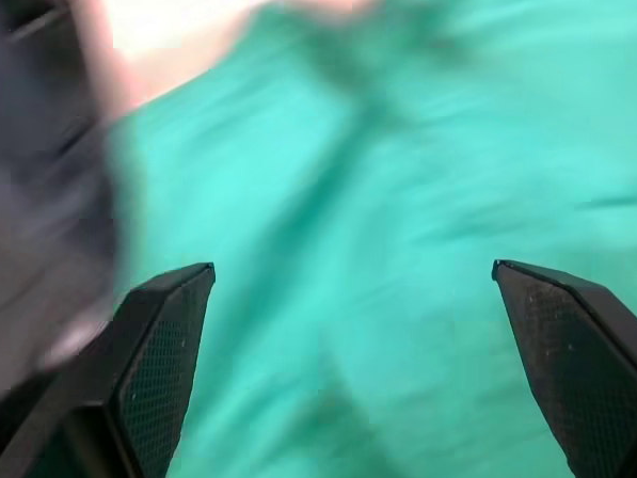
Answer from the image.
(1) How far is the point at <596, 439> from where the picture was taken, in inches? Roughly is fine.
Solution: 3 in
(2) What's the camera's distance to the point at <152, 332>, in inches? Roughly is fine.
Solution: 3 in
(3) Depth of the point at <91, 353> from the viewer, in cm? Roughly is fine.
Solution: 6 cm
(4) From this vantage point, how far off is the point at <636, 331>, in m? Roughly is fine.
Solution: 0.07 m
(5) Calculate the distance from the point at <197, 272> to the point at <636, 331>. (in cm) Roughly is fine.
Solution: 8 cm
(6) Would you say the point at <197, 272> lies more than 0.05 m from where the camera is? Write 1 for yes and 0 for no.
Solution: 1
